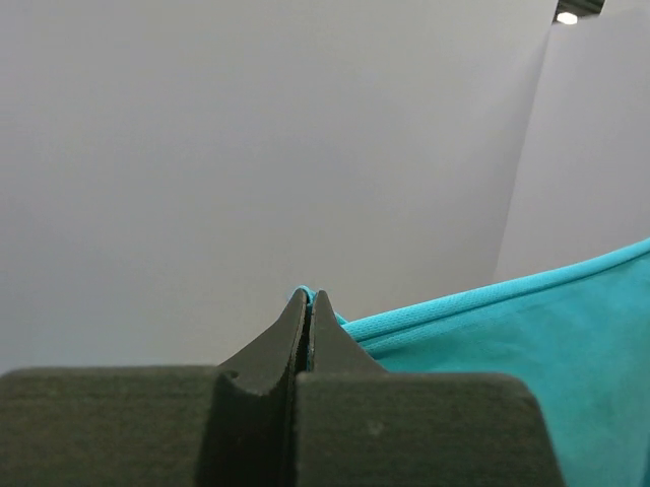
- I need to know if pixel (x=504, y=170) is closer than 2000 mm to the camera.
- Yes
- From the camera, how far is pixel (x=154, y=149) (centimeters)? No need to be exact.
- 63 cm
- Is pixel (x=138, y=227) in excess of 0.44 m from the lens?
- Yes
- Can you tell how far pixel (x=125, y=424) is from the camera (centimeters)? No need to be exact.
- 3 cm
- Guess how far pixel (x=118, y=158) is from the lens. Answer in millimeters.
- 611 mm
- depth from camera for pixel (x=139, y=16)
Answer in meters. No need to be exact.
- 0.56 m
